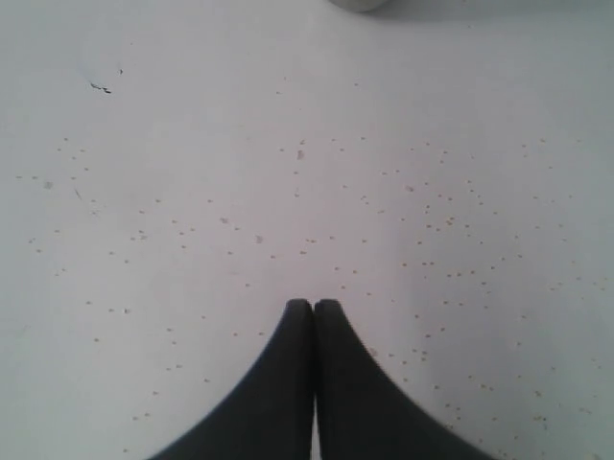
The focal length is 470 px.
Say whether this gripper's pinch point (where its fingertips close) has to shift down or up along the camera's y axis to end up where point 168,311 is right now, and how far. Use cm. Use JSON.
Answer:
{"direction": "down", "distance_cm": 2.6}

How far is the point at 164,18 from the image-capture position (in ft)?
1.03

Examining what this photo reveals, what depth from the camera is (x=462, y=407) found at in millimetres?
262

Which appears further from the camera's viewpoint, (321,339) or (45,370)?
(45,370)

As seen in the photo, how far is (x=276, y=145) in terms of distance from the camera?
0.30 metres

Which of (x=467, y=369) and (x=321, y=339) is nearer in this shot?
(x=321, y=339)

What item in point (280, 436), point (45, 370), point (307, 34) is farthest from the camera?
point (307, 34)

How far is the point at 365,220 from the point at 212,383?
0.415 ft

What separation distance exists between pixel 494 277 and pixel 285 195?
13.4 cm

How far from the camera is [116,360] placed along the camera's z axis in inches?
10.07

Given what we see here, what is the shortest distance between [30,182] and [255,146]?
5.22 inches

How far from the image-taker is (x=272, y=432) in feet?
0.21

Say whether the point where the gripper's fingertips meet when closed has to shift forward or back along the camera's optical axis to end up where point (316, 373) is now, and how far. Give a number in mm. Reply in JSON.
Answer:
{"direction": "back", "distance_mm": 30}

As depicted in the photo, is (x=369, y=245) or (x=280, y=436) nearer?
(x=280, y=436)

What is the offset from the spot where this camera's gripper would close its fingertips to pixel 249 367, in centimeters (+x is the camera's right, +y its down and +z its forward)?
(-3.2, 5.5, 14.0)

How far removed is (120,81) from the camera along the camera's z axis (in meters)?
0.30

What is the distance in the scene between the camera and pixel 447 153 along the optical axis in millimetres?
302

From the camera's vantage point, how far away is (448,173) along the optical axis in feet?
0.98

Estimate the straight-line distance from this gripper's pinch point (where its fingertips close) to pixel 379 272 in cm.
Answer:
16.5

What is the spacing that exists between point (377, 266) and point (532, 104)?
154 millimetres

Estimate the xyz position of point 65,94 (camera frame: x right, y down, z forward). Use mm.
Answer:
(-148, -71, 295)

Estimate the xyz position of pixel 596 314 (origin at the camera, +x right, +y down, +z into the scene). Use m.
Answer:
(0.171, 0.063, 0.281)

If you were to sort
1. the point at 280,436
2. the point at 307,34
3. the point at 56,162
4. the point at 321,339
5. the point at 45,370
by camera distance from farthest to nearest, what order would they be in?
1. the point at 307,34
2. the point at 56,162
3. the point at 45,370
4. the point at 321,339
5. the point at 280,436

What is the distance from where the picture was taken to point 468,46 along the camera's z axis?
32.5cm

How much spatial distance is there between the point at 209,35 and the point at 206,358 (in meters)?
0.20

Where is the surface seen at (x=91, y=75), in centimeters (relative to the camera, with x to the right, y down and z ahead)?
(-13.5, -8.4, 30.0)

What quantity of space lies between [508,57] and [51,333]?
13.04 inches
